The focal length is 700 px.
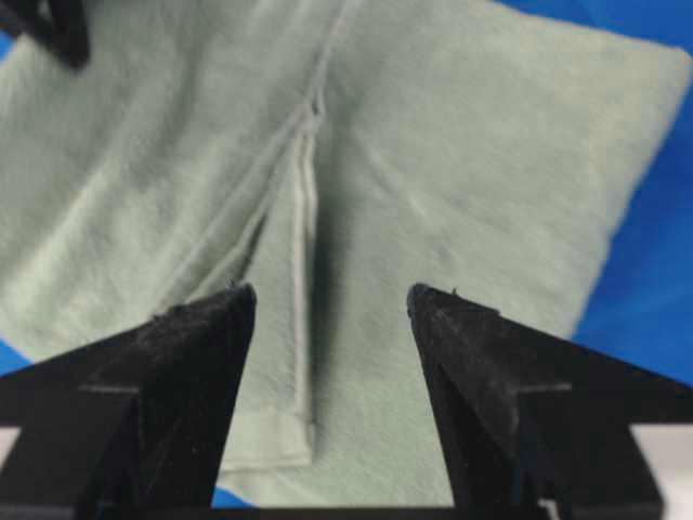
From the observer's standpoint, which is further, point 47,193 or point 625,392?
point 47,193

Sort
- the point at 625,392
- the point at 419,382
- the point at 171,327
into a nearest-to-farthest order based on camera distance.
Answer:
the point at 625,392 → the point at 171,327 → the point at 419,382

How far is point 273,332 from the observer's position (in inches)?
13.14

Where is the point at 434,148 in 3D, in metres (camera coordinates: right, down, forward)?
(0.048, -0.063, 0.365)

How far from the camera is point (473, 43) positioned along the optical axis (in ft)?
1.25

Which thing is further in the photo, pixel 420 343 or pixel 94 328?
pixel 94 328

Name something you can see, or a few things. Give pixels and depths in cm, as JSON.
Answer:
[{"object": "towel", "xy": [455, 142], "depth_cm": 36.3}]

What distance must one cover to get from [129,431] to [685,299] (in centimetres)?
32.6

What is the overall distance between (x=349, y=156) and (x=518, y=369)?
0.29 metres

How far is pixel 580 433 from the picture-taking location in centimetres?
7.8

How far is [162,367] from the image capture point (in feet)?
0.32

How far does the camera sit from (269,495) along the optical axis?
32.5cm

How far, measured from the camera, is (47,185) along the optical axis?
1.247 feet

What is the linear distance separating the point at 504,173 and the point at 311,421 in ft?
0.50

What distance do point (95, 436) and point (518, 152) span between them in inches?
12.07

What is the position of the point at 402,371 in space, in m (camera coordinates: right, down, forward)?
(0.027, 0.046, 0.322)

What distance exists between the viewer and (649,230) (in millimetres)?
361

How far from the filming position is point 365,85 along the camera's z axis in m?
0.39
